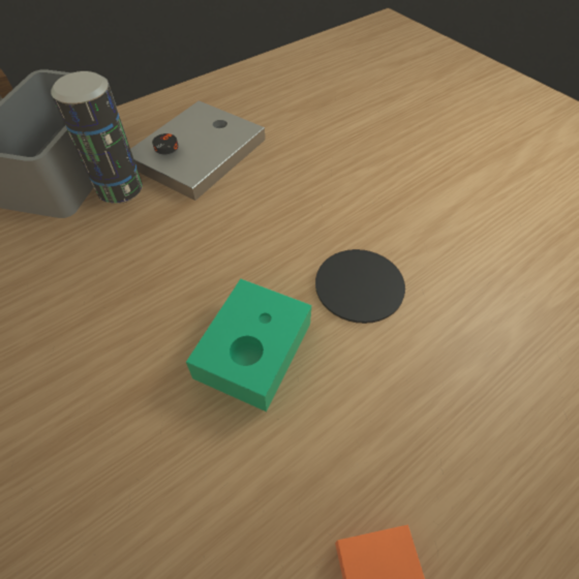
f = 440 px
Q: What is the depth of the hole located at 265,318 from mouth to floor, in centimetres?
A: approximately 0.4 cm
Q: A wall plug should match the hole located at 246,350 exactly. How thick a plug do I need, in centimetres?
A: approximately 2.8 cm
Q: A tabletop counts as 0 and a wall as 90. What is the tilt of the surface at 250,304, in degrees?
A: approximately 0°
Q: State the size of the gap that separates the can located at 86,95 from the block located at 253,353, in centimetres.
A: approximately 19.6 cm
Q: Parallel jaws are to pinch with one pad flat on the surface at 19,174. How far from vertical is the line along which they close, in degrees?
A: approximately 90°
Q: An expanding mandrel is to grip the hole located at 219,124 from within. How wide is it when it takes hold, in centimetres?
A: approximately 2.0 cm
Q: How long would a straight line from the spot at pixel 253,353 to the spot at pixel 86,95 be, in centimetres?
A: approximately 28.6 cm
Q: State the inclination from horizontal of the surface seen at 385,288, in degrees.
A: approximately 0°
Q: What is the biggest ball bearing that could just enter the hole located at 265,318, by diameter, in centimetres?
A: approximately 1.1 cm
